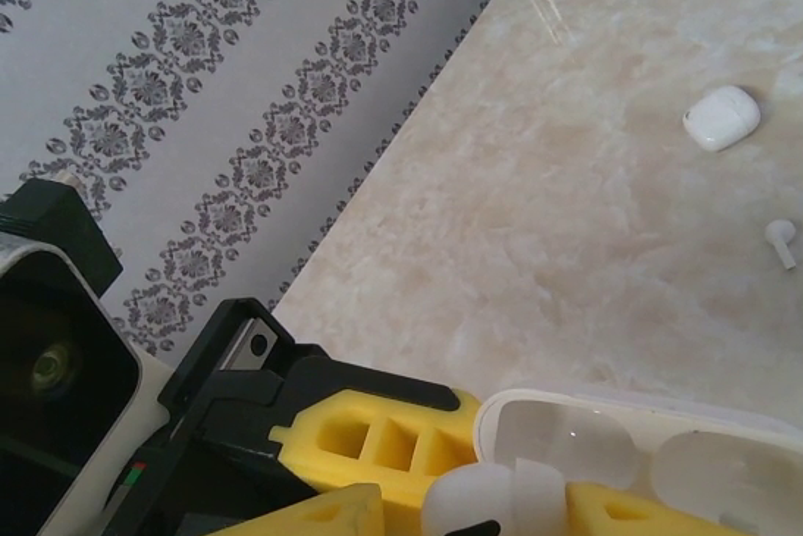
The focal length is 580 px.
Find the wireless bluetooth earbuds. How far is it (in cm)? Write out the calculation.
Pixel: (492, 516)
Edge pixels: (421, 520), (563, 513)
Span in the image = sqrt((563 - 421)^2 + (520 - 513)^2) = 142 px
Physical span: about 2.1 cm
Depth = focal length * physical span / span in the image = 580 * 2.1 / 142 = 8.6 cm
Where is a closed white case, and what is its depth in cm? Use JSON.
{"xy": [721, 116], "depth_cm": 40.0}
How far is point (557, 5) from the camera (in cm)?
60.0
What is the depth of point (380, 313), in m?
0.53
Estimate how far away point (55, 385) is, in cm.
9.3
